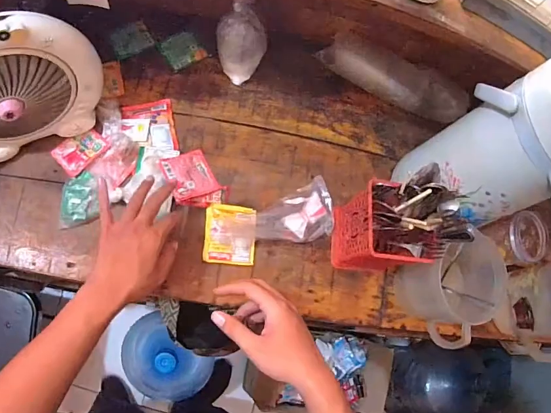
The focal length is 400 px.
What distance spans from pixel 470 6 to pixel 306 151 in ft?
1.16

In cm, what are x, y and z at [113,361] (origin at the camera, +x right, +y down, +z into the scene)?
(-59.6, 57.2, 132.6)

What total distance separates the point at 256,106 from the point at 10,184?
0.43m

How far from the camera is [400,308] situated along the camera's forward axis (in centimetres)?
63.2

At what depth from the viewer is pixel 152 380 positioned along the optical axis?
3.534 feet

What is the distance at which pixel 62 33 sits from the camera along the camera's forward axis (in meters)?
0.41

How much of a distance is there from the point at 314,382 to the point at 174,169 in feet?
1.18

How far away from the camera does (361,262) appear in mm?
650

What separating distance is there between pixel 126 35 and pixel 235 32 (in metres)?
0.22

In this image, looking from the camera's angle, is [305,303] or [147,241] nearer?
[147,241]

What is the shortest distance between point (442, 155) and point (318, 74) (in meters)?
0.29

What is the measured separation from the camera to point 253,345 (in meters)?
0.42

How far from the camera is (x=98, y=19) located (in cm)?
63.5

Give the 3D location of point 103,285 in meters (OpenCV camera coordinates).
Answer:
(-0.192, 0.087, 0.415)

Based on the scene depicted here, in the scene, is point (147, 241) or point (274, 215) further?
point (274, 215)

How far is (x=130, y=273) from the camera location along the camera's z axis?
437mm

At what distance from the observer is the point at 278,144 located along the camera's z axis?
65.4 cm

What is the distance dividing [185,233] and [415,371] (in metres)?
1.02

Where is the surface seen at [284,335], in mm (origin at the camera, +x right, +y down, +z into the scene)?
(12, 138, 418)

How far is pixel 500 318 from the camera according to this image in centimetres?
65.5
